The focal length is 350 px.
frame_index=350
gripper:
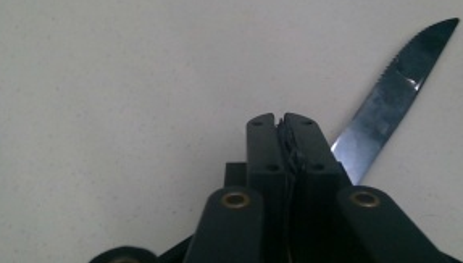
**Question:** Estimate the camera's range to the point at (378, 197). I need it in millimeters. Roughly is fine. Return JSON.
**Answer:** {"value_mm": 69}

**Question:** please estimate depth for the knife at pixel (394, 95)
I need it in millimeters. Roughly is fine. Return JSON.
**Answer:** {"value_mm": 133}

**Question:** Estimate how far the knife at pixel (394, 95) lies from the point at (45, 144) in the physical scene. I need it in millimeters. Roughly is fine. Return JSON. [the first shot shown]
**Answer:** {"value_mm": 124}

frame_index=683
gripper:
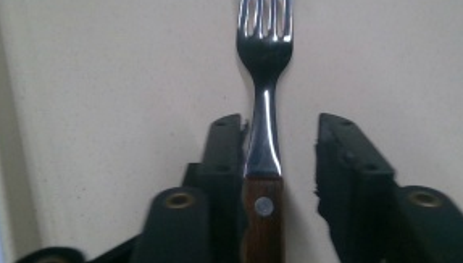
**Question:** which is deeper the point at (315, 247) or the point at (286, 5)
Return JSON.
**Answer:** {"value": "point at (286, 5)"}

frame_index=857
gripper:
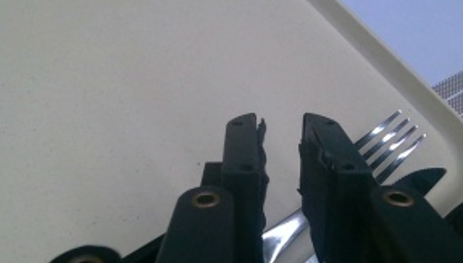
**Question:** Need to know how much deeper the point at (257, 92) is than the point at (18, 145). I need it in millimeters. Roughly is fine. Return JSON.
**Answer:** {"value_mm": 38}

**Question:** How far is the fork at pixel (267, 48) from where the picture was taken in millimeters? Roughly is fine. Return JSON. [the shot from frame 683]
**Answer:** {"value_mm": 145}

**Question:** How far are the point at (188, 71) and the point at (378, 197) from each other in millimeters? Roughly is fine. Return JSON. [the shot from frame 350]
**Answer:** {"value_mm": 81}

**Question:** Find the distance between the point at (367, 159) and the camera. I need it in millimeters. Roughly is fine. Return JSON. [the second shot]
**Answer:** {"value_mm": 76}

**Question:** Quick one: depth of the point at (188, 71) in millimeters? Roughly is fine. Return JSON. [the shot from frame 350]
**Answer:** {"value_mm": 127}

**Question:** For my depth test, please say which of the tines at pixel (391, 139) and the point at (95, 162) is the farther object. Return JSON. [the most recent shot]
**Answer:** {"value": "tines at pixel (391, 139)"}

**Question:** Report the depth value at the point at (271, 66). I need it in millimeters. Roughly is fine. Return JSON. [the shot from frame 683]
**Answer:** {"value_mm": 141}

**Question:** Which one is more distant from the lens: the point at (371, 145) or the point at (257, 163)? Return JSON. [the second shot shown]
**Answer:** {"value": "point at (257, 163)"}

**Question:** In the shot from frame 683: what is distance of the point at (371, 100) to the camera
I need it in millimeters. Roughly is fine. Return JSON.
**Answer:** {"value_mm": 137}

